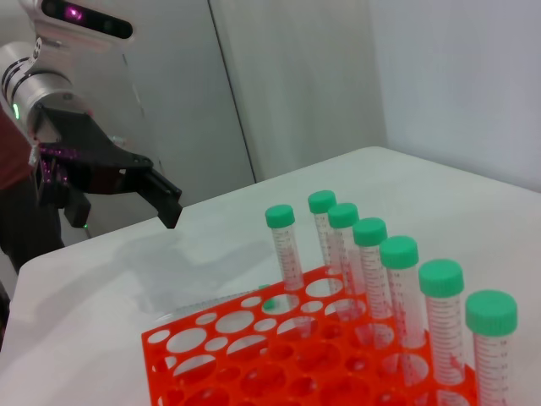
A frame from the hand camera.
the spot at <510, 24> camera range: 23 in.
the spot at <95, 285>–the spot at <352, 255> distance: 16 in.
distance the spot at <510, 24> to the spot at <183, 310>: 19 in.
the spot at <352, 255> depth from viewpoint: 15 in.
